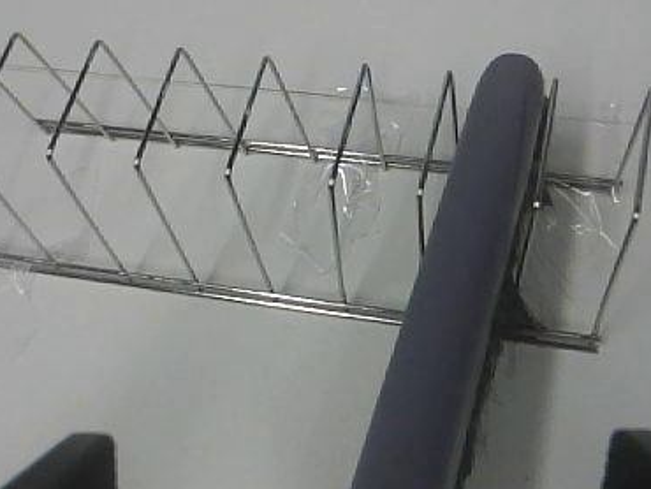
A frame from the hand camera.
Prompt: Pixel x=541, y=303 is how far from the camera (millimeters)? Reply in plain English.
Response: The z-distance from the camera to pixel x=541, y=303 is 407 millimeters.

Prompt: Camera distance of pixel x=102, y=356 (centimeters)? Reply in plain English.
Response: The range from the camera to pixel x=102, y=356 is 42.1 centimeters.

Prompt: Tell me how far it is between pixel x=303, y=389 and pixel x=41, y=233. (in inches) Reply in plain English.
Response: The distance from pixel x=303, y=389 to pixel x=41, y=233 is 6.4 inches.

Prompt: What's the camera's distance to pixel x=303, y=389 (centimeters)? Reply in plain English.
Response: The camera is separated from pixel x=303, y=389 by 40.2 centimeters.

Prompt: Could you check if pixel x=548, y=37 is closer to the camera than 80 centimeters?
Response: Yes.

